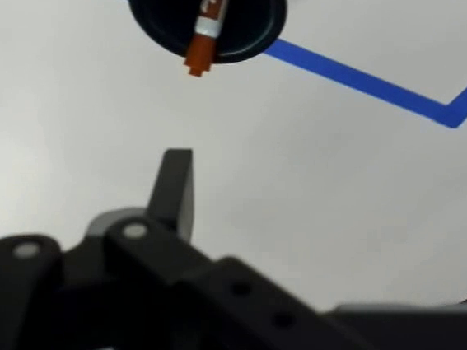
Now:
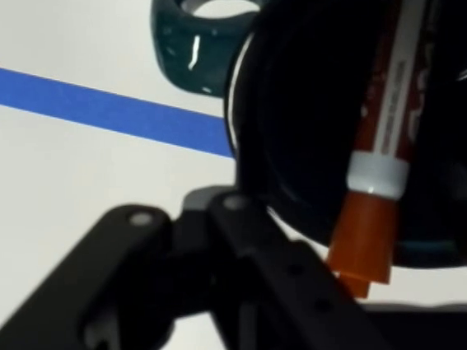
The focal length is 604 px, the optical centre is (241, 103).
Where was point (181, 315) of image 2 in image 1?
on the gripper
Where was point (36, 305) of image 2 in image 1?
on the gripper
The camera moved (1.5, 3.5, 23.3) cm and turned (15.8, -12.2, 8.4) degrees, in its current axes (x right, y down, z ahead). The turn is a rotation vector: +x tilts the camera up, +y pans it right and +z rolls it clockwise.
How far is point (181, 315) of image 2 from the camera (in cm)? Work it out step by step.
Match in image 1: it moves with the camera, so can't triangulate
Estimated depth ≈ 12.0 cm
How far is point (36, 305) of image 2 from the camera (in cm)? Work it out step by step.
Match in image 1: it moves with the camera, so can't triangulate
Estimated depth ≈ 9.3 cm
